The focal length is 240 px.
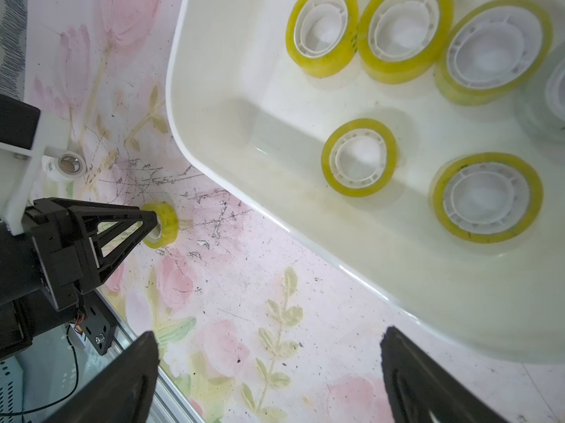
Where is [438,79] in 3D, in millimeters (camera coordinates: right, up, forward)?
(88, 70, 140)

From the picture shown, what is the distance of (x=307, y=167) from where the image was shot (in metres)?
0.19

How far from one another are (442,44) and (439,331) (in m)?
0.14

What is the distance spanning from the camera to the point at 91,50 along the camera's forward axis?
0.29 metres

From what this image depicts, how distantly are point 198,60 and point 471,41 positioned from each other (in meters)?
0.17

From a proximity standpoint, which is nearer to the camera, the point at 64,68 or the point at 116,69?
the point at 116,69

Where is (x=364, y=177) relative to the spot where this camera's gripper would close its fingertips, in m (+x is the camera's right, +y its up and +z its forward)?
(0.064, 0.072, 0.077)

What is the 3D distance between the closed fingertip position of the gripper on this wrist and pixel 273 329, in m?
0.14

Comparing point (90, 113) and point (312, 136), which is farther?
point (90, 113)

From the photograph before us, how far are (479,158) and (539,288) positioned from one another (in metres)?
0.08

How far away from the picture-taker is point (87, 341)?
37.1cm

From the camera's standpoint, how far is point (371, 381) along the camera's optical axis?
19.4 centimetres

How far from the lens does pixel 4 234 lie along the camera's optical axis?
0.16 m

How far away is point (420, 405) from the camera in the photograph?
0.08 meters

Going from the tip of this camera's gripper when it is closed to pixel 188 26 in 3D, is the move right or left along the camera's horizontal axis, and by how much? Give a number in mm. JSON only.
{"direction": "left", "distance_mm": 55}

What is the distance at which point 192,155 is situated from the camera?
15.5cm

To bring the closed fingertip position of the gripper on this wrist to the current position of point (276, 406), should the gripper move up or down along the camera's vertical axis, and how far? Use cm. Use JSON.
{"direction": "down", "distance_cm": 13.1}

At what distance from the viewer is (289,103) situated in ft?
0.62

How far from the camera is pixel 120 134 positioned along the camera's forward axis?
285 millimetres

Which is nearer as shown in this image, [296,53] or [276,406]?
[296,53]

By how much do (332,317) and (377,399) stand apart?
6.6 centimetres

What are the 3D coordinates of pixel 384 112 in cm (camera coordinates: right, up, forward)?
(6.7, 6.2, 16.2)

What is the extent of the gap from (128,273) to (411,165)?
0.35 m

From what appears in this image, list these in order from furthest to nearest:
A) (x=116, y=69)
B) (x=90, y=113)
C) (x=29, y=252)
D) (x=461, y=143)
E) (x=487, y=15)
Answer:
1. (x=90, y=113)
2. (x=116, y=69)
3. (x=29, y=252)
4. (x=461, y=143)
5. (x=487, y=15)

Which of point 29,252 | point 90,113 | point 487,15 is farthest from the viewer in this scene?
point 90,113

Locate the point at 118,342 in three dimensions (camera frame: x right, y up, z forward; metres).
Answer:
(-0.251, -0.187, 0.349)

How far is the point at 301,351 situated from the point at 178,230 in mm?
173
